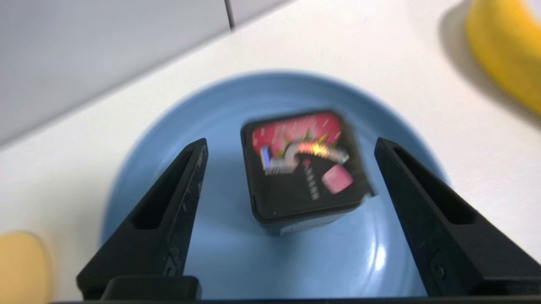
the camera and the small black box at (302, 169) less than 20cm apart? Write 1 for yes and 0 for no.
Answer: 1
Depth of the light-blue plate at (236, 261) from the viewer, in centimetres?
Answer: 17.1cm
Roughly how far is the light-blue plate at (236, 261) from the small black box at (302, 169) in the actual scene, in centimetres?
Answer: 8.7cm
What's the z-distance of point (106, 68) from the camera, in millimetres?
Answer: 209mm
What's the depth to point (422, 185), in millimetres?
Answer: 95mm
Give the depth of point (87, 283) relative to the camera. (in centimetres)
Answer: 6.1cm
